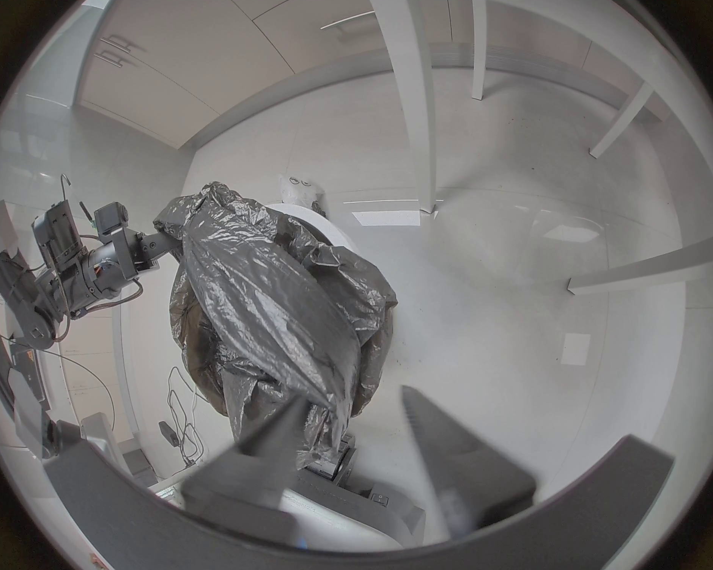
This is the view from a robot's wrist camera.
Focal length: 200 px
In this image, the spot at pixel <241, 143> is behind the spot at pixel <451, 284> by roughly 10.1 inches.
Looking through the camera, the spot at pixel <434, 354> is about 13.7 inches away.
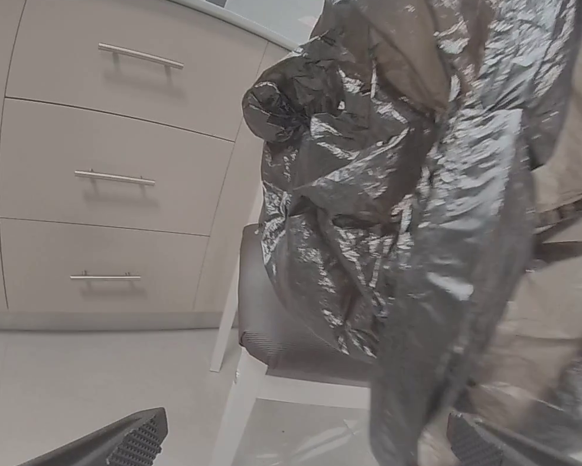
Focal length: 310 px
In this image, the spot at pixel <38, 226> is behind the spot at pixel <249, 327> by roughly 8.9 inches.
Looking through the camera, the spot at pixel <135, 234> is about 24.3 inches away.
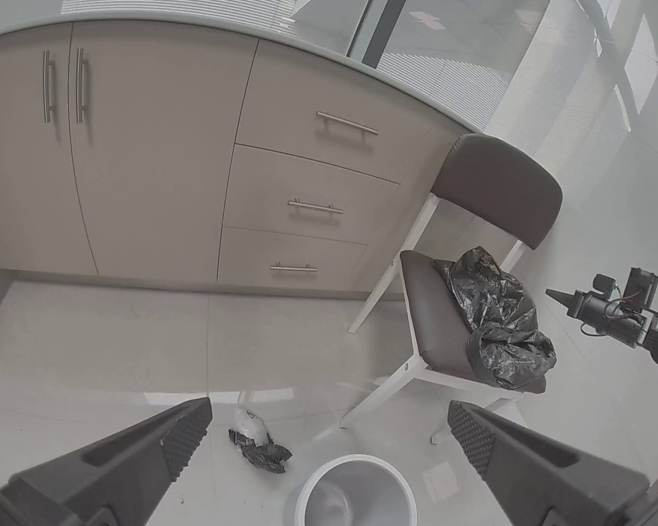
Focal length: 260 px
In this image, the spot at pixel <515, 177> is behind the spot at pixel <306, 51> by roughly 5.4 inches.
Looking through the camera, the spot at pixel <328, 76> is about 18.4 inches away.
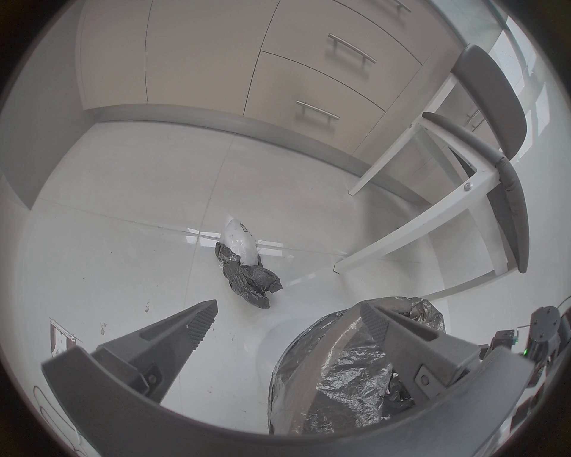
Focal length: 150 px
In this image, the spot at pixel <344, 167> is behind the spot at pixel <289, 305> by roughly 14.7 inches.
Looking through the camera, the spot at pixel <379, 315> is about 2.7 inches away.
